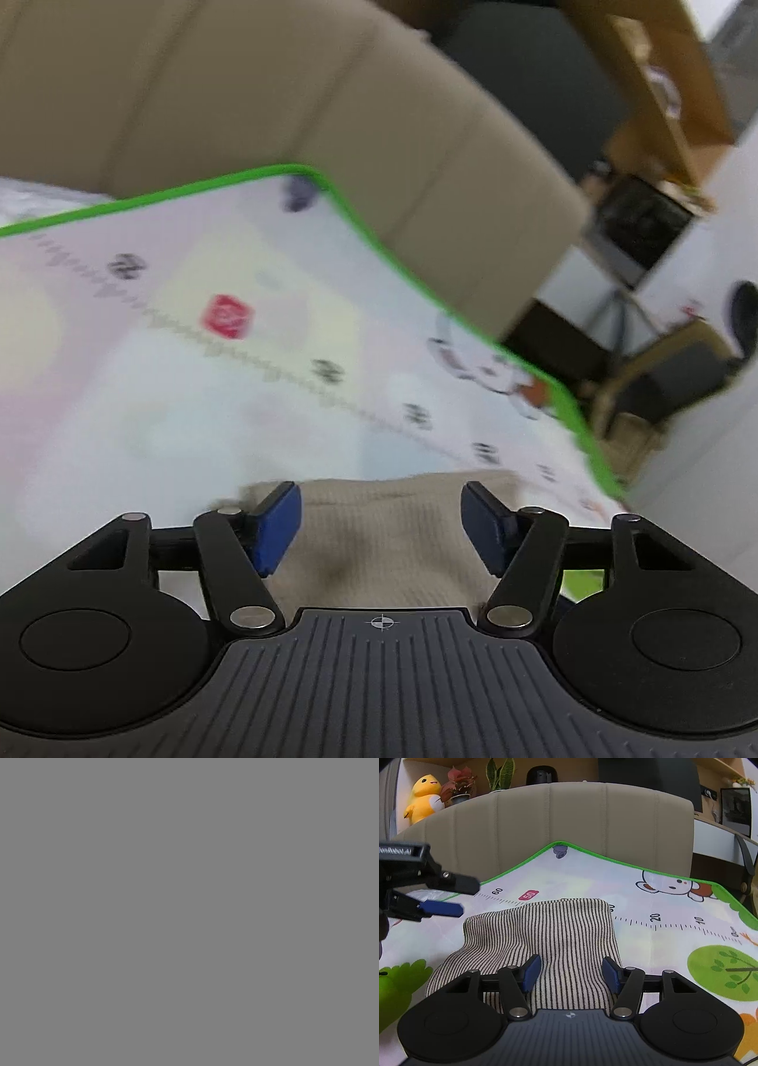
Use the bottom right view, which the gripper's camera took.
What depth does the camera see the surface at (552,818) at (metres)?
0.495 metres, roughly.

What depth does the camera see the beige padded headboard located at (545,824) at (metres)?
0.503 metres, roughly.

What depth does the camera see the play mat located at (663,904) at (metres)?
0.368 metres, roughly.

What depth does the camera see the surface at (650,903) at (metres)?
0.374 metres, roughly.

